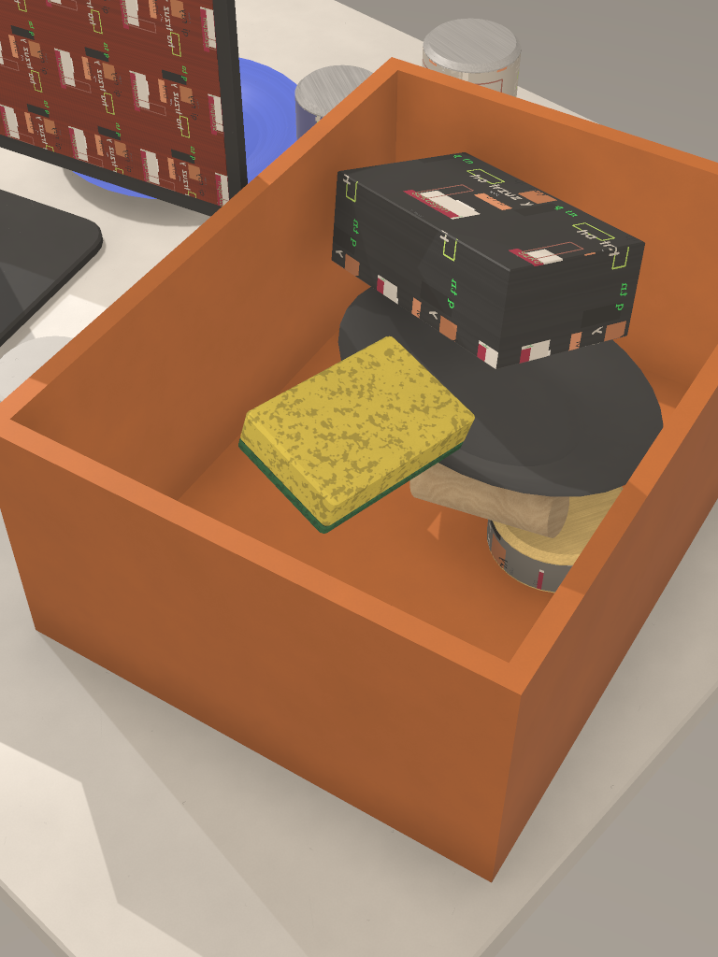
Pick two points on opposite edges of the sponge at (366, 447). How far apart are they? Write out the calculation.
Actual size ≈ 7.4 cm
Opposite edges: (319, 373), (393, 490)
Size in pixels = √((393 − 319)² + (490 − 373)²) = 138 px
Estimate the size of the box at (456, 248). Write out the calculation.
Actual size ≈ 20.2 cm
Opposite edges: (336, 188), (627, 334)
Size in pixels = √((627 − 336)² + (334 − 188)²) = 326 px
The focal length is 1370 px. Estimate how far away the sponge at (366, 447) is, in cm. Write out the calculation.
Distance from the camera = focal length × actual size ÷ size in pixels = 1370 × 7.4 ÷ 138 = 73.5 cm
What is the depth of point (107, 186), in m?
1.061
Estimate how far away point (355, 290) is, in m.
0.972
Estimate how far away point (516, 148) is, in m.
0.882
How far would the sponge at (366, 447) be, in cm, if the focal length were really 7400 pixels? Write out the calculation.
Distance from the camera = focal length × actual size ÷ size in pixels = 7400 × 7.4 ÷ 138 = 396.8 cm
